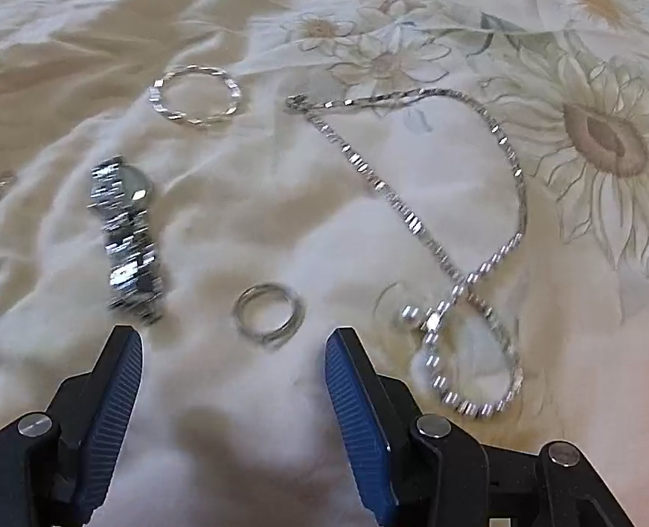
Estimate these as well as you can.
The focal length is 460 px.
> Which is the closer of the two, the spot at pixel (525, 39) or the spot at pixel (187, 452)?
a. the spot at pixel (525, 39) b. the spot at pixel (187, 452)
b
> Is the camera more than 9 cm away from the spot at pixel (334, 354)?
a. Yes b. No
a
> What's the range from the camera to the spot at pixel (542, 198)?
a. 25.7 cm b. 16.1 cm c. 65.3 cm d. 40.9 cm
b
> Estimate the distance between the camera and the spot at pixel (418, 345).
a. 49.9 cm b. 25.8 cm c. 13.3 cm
c
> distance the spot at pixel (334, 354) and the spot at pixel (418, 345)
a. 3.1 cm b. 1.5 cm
a
